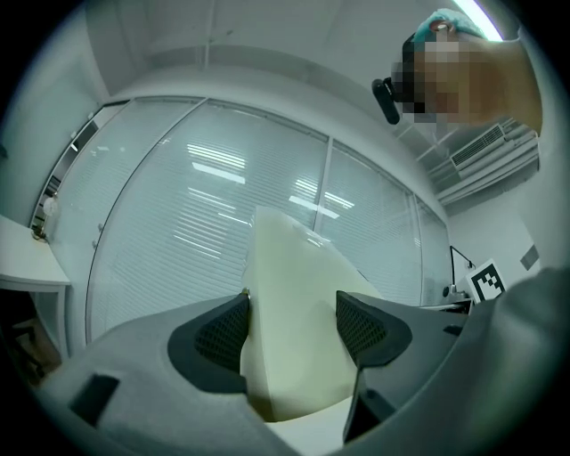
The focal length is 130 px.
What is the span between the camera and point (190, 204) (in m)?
0.557

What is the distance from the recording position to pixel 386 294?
71.8 cm

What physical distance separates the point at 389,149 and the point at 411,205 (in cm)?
78.2

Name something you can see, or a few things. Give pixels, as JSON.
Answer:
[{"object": "folder", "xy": [294, 304]}]

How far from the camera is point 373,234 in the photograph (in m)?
0.823

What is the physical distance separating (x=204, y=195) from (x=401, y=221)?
1.463 m

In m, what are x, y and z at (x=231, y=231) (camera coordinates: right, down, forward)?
(-0.256, 0.017, 0.582)

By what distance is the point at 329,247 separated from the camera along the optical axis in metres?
0.689

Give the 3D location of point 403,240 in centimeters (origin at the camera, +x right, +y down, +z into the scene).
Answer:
(95.7, 11.2, 91.4)

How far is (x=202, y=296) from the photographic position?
466 millimetres

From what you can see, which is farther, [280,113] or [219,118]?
[280,113]

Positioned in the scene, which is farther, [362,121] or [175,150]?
[362,121]

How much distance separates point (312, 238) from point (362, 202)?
20.12 inches

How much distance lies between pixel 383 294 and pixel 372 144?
1466 millimetres

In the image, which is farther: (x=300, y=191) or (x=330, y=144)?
(x=330, y=144)

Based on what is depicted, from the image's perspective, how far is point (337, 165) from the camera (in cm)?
92.4

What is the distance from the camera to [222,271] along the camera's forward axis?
0.522 meters

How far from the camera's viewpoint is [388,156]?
124.4 centimetres
